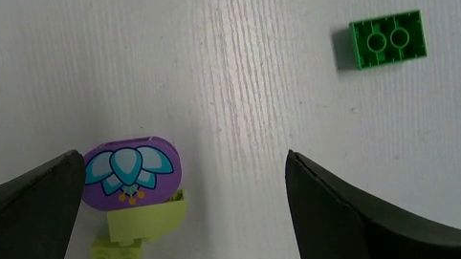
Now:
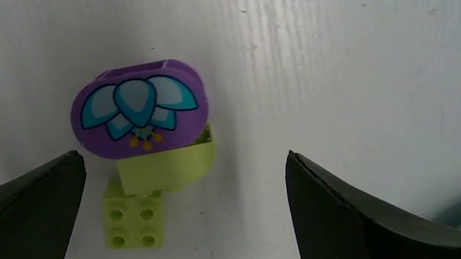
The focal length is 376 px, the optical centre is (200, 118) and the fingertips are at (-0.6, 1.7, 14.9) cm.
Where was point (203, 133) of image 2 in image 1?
[177, 193]
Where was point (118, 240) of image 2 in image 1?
out of view
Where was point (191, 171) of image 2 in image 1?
[166, 223]
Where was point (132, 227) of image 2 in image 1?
out of view
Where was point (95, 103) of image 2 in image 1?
[95, 165]
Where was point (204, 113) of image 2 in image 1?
[178, 177]
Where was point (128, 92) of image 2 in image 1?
[121, 157]
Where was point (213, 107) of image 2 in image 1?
[186, 175]
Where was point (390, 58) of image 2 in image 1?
[323, 143]
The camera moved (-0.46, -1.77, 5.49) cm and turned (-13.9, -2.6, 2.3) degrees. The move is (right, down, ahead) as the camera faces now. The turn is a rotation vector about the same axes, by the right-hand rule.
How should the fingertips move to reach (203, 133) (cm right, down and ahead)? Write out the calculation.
Match in image 1: (177, 193)
Lens distortion: small
Corrected for the turn = (177, 193) rotated by (13.9, 2.6, -2.3) degrees = (196, 101)
Parallax in y = 101 - 133 = -32 px
Pixels from centre = 101 - 118 = -17 px
Depth = (focal length * move down - pixels from centre * move ahead) / parallax = (376 * (-1.77) - (-17) * 5.49) / (-32) = (-665.52 - (-93.33)) / (-32) = -572.19 / (-32) = 17.9 cm
Right of the camera = (x - centre x) * depth / focal length = (203 - 200) * 17.9 / 376 = 0.1 cm
Down from the camera = (y - centre y) * depth / focal length = (133 - 118) * 17.9 / 376 = 0.7 cm
Offset = (right, down, depth) - fingertips = (0.1, 0.7, 17.9) - (-0.6, 1.7, 14.9) = (0.7, -1.0, 3.0) cm
Would closing now pinch that exact spot? no
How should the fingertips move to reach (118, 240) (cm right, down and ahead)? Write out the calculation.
Match in image 1: out of view, so can't triangulate
Estimated depth: about 20.2 cm
Right of the camera = (x - centre x) * depth / focal length = (118 - 200) * 20.2 / 376 = -4.4 cm
Down from the camera = (y - centre y) * depth / focal length = (240 - 118) * 20.2 / 376 = 6.6 cm
Offset = (right, down, depth) - fingertips = (-4.4, 6.6, 20.2) - (-0.6, 1.7, 14.9) = (-3.8, 4.9, 5.3) cm
Would closing now pinch that exact spot? no
